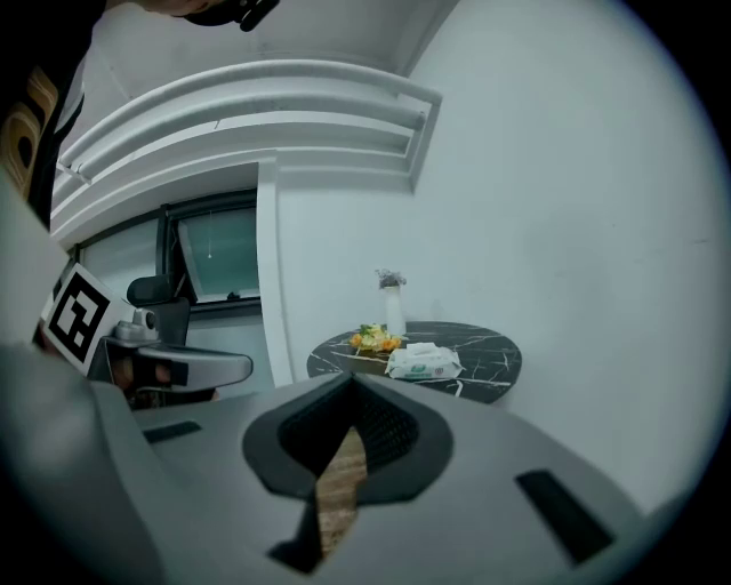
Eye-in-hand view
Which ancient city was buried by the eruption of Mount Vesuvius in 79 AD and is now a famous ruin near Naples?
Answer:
Pompeii
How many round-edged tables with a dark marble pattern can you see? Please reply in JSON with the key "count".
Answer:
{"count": 1}
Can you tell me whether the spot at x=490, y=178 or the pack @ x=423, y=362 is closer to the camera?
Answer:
pack @ x=423, y=362
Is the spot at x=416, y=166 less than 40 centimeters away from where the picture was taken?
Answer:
no
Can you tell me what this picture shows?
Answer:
A wide, round-edged view over a grey gripper shows a dark marble-patterned table against a pale wall, holding a white vase, some yellow and orange flowers and a white soft pack, with a window and another gripper-like device bearing a black-and-white marker to the left.
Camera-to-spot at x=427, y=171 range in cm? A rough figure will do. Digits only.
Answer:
94
